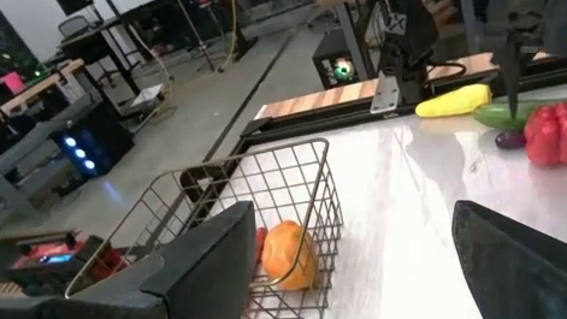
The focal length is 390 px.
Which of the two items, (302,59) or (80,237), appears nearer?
(80,237)

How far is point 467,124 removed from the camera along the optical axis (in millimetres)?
589

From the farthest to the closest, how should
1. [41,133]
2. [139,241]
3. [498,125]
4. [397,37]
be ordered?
[41,133] → [139,241] → [397,37] → [498,125]

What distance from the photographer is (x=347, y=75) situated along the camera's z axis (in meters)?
2.302

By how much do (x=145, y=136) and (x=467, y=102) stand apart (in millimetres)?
3597

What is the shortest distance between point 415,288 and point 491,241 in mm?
358

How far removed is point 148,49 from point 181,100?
3.936 ft

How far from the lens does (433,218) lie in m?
0.471

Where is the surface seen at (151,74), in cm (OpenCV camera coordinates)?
(-176.3, -115.0, 537.9)

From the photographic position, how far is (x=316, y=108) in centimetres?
82.7

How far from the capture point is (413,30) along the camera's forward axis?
1.937 ft

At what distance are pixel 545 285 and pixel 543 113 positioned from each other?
0.450 metres

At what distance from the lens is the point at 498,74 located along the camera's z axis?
1.997 feet

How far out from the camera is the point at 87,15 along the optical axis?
4055 mm

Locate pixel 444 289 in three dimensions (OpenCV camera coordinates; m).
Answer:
(0.167, 0.134, 0.390)

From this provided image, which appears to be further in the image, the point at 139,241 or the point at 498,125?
the point at 139,241

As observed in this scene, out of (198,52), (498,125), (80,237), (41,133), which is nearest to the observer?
(498,125)

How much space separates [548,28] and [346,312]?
35.1 cm

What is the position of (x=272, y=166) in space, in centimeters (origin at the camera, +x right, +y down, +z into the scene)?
(-1.8, 1.3, 73.6)

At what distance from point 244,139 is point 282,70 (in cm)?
307.9

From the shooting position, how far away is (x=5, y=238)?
3.137m

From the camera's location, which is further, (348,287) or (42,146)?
(42,146)

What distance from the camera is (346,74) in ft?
7.548
